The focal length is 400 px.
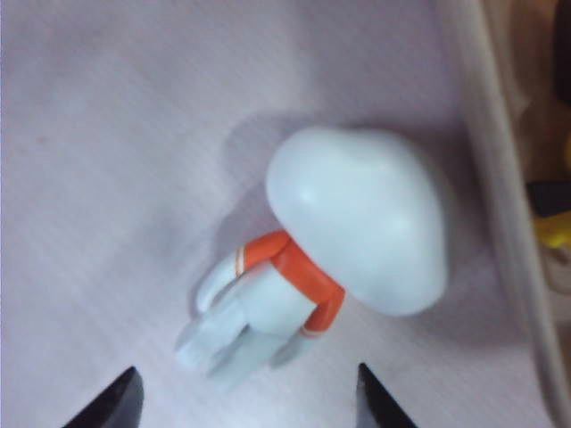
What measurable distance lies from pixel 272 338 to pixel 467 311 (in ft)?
0.224

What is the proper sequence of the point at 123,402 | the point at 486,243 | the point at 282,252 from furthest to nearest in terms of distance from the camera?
the point at 486,243 > the point at 282,252 > the point at 123,402

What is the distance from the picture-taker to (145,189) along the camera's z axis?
4.99 inches

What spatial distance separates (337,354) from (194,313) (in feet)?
0.162

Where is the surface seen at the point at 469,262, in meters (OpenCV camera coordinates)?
(0.059, 0.016, 0.134)

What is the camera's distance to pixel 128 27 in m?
0.120

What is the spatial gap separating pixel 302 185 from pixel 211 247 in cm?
4.5

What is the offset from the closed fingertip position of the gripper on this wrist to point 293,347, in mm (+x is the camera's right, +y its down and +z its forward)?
(10, 2, 22)

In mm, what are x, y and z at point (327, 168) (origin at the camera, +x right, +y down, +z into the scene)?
(9, -11, 98)

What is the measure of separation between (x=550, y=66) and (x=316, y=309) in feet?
0.333

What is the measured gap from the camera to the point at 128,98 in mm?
123

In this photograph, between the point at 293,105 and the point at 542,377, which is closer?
the point at 542,377

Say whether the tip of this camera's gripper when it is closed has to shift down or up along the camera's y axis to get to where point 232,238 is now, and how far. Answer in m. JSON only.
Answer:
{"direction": "up", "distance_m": 0.029}

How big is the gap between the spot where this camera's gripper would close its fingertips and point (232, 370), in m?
0.025

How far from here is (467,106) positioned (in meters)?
0.118

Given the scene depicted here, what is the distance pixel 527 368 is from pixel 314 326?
0.269ft

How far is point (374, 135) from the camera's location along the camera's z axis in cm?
10.1

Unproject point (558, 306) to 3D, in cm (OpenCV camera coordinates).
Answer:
(9.0, 3.2, 13.7)

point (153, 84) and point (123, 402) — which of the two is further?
point (153, 84)

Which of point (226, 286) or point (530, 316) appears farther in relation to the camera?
point (226, 286)

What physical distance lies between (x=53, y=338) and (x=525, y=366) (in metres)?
0.158

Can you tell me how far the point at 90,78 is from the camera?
0.399ft

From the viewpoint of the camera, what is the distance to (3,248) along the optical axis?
0.128 meters

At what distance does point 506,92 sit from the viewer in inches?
4.89

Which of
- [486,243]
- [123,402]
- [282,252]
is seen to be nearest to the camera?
[123,402]

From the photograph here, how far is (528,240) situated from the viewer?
84mm

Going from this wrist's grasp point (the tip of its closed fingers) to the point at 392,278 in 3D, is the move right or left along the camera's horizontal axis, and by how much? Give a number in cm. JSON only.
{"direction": "right", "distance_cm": 3.4}
